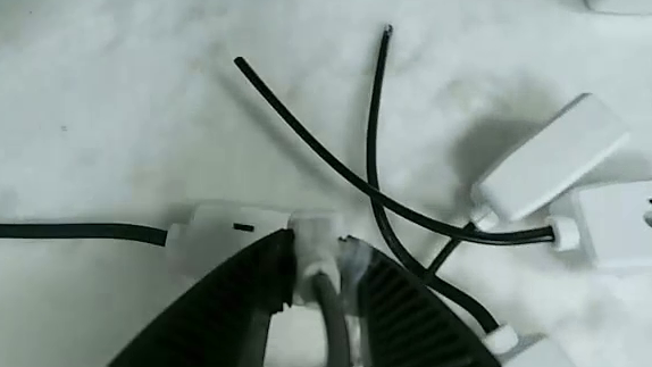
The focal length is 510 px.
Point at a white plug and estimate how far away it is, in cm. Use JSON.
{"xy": [585, 132], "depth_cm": 16.4}
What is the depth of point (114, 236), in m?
0.176
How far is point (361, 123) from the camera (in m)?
0.195
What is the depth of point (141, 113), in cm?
19.0
